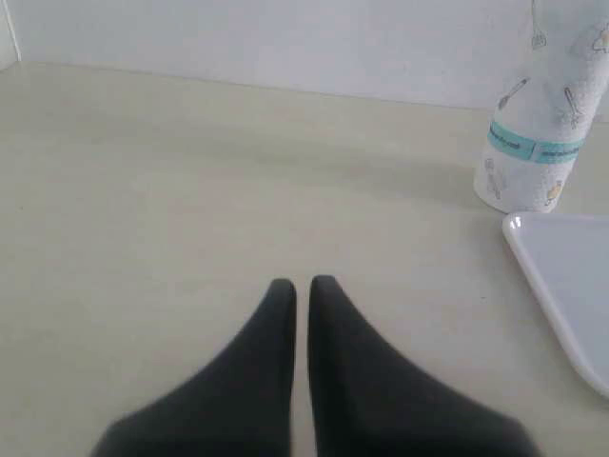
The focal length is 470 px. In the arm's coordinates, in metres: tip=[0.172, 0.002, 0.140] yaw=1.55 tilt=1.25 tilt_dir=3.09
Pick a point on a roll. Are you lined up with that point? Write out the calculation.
Roll: at (537, 124)
Going straight down, the gripper lands: below the image
Gap right in the image ≈ 0.204 m
Gap up in the image ≈ 0.282 m
Image right, in the arm's axes = (cos(yaw), sin(yaw)) = (cos(1.55), sin(1.55)) = (0.021, 1.000)
Image up, in the arm's axes = (-sin(yaw), cos(yaw)) = (-1.000, 0.021)
Move = gap right × image right + gap up × image up = 0.204 × (0.021, 1.000) + 0.282 × (-1.000, 0.021) = (-0.278, 0.210) m
New position = tip + move = (0.172, 0.002) + (-0.278, 0.210) = (-0.106, 0.212) m
Distance to move = √((-0.278)² + 0.210²) = 0.348 m
Lined up (within 0.02 m)? 0.348 ≥ 0.02, so no
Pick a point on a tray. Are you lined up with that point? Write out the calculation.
Tray: at (571, 275)
Going straight down, the gripper lands: below the image
Gap right in the image ≈ 0.220 m
Gap up in the image ≈ 0.179 m
Image right, in the arm's axes = (cos(yaw), sin(yaw)) = (cos(1.55), sin(1.55)) = (0.021, 1.000)
Image up, in the arm's axes = (-sin(yaw), cos(yaw)) = (-1.000, 0.021)
Move = gap right × image right + gap up × image up = 0.220 × (0.021, 1.000) + 0.179 × (-1.000, 0.021) = (-0.174, 0.224) m
New position = tip + move = (0.172, 0.002) + (-0.174, 0.224) = (-0.002, 0.226) m
Distance to move = √((-0.174)² + 0.224²) = 0.284 m
Lined up (within 0.02 m)? 0.284 ≥ 0.02, so no
